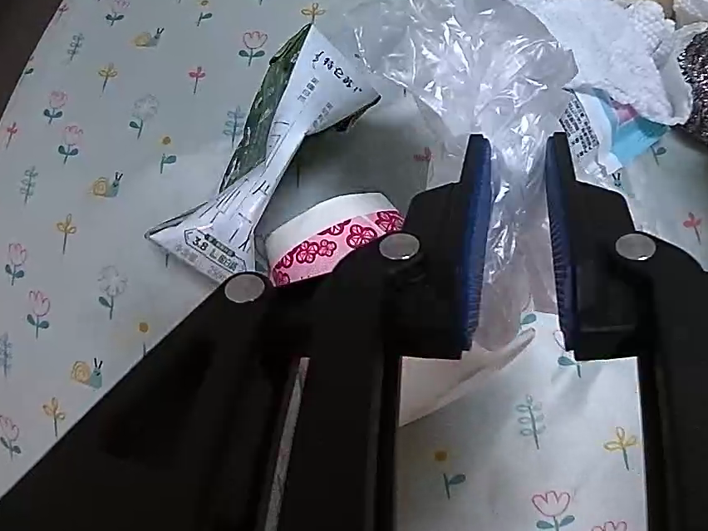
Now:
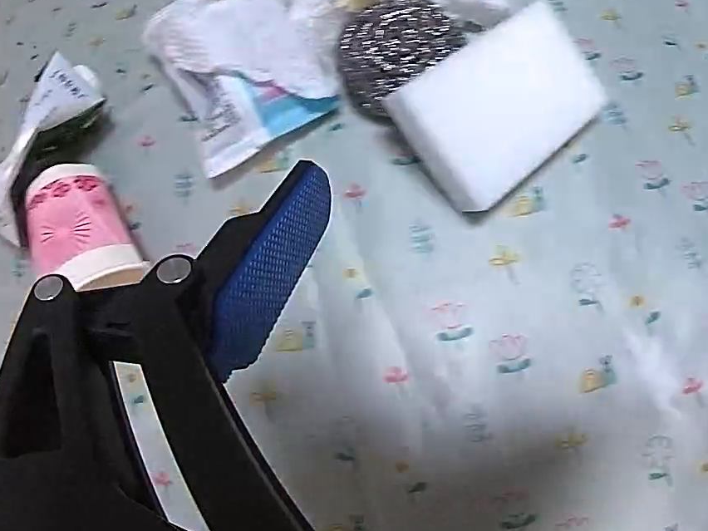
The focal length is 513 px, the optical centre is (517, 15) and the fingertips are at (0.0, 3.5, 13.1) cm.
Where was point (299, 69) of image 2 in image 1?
[651, 91]
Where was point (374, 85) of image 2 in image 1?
out of view
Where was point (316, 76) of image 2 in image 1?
[661, 99]
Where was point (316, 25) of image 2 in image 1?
[658, 43]
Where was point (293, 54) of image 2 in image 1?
[646, 74]
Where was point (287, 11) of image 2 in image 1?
[632, 24]
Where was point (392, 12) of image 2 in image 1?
out of view
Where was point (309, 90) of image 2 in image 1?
[658, 114]
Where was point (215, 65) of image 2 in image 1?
[580, 81]
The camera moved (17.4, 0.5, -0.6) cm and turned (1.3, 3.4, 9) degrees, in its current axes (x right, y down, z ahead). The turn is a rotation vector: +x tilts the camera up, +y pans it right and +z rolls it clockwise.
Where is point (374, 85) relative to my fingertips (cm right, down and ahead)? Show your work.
Match in image 1: out of view, so can't triangulate
Depth by eye: about 26.2 cm
Right of the camera: about -7.6 cm
Down from the camera: about 3.7 cm
From the fingertips = (right, down, depth) - fingertips = (-7.6, 3.7, 26.2) - (0.0, 3.5, 13.1) = (-7.6, 0.2, 13.1) cm
Would closing now pinch that exact spot? no
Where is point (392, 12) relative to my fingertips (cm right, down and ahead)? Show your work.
Match in image 1: out of view, so can't triangulate
Depth by eye: about 28.6 cm
Right of the camera = (x - centre x) * depth / focal length = (392 - 517) * 28.6 / 513 = -7.0 cm
Down from the camera = (y - centre y) * depth / focal length = (12 - 15) * 28.6 / 513 = -0.2 cm
From the fingertips = (right, down, depth) - fingertips = (-7.0, -0.2, 28.6) - (0.0, 3.5, 13.1) = (-7.0, -3.7, 15.5) cm
Would closing now pinch that exact spot? no
